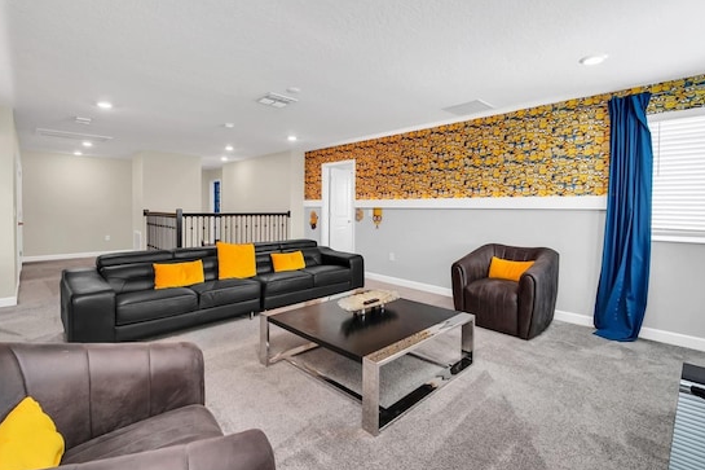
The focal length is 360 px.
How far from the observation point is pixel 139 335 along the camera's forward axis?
3.22 m

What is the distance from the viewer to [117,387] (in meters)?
1.42

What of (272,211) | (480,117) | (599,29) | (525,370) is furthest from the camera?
(272,211)

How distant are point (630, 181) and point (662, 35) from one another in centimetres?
142

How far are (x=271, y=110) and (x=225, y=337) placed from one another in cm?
270

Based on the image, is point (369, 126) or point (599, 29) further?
point (369, 126)

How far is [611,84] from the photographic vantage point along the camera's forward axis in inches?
136

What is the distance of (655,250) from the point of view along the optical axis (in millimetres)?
3509

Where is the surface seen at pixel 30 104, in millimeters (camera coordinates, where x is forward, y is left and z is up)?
(4121, 3815, 1552)

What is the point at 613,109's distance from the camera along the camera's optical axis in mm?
3599

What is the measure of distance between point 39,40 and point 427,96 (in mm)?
3387

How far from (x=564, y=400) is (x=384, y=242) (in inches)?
150

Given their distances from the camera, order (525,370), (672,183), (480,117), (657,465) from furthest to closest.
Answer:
(480,117), (672,183), (525,370), (657,465)

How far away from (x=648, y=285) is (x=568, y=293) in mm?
712

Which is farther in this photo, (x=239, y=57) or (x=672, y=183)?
(x=672, y=183)

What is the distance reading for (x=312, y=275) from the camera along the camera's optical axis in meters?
4.54

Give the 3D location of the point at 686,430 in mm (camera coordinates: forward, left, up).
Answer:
(1465, -1320, -770)

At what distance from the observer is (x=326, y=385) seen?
2553 millimetres

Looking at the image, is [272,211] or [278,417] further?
[272,211]

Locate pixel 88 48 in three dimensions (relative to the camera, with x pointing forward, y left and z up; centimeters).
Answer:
(266, 202, 143)

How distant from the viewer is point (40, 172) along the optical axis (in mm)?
7592

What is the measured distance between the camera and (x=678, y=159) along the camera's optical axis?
3.38 meters

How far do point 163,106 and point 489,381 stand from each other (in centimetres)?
445
